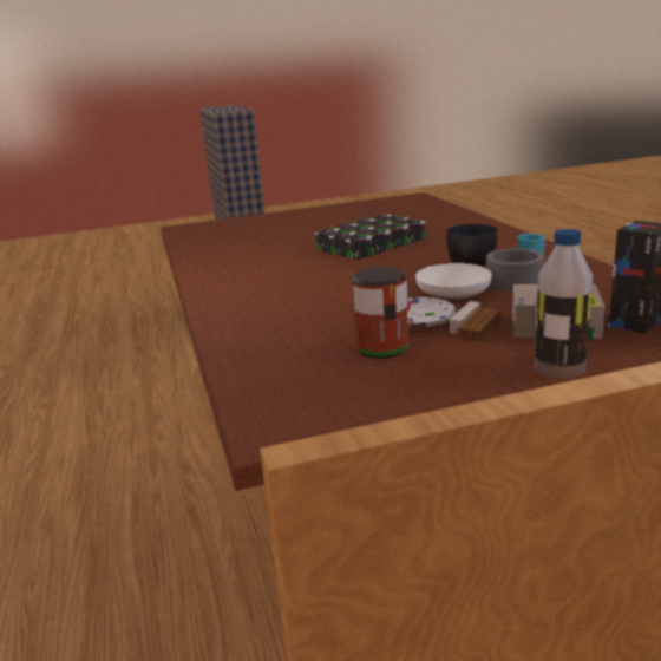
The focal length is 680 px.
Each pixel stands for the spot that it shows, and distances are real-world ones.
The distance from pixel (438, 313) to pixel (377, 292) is 0.20 m.
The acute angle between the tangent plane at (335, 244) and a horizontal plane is 90 degrees.
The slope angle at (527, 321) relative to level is 90 degrees.
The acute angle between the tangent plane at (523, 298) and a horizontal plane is 0 degrees.
